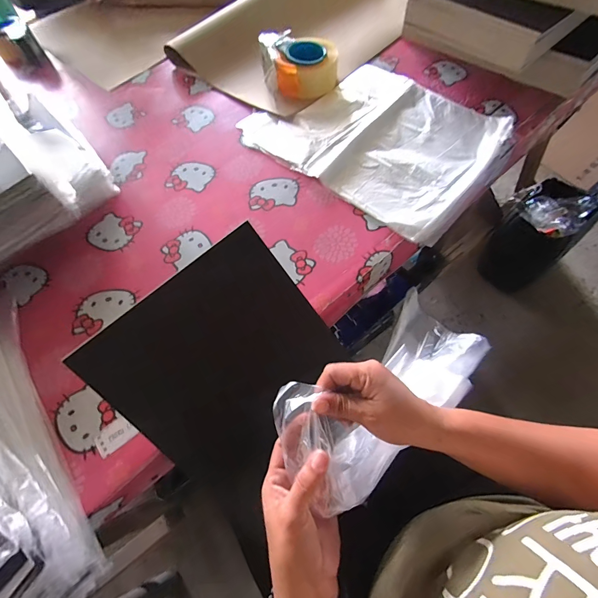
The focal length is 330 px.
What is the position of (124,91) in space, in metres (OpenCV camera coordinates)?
(-0.385, -0.457, 0.728)

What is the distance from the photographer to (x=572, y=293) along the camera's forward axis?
123.8cm

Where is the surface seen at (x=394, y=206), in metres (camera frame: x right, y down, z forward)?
(0.155, -0.149, 0.532)

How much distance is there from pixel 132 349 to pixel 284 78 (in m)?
0.57

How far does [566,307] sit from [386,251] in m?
1.16

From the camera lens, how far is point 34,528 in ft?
0.98

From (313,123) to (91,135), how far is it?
43.6cm

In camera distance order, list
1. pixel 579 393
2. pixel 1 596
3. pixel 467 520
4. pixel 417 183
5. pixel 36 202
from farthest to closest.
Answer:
pixel 579 393, pixel 417 183, pixel 36 202, pixel 467 520, pixel 1 596

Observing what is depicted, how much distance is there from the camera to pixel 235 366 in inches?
17.41

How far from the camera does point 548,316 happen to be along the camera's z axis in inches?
50.55

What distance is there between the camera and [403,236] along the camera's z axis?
501mm

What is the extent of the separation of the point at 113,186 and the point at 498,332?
4.586 ft

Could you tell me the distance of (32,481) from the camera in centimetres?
31.8

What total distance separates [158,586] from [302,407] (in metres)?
1.00

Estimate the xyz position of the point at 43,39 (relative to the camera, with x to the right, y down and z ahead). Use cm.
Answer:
(-65.0, -66.0, 84.0)

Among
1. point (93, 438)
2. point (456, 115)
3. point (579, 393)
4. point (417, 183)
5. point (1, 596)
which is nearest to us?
point (1, 596)

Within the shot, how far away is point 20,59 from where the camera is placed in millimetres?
830

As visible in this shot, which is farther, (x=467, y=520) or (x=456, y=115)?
(x=456, y=115)

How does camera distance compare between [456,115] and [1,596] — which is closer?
[1,596]

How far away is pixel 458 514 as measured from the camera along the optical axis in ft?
1.20

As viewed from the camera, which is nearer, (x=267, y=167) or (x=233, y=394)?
(x=233, y=394)

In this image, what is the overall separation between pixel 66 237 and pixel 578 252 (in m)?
1.69

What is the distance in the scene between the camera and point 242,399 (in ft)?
1.44
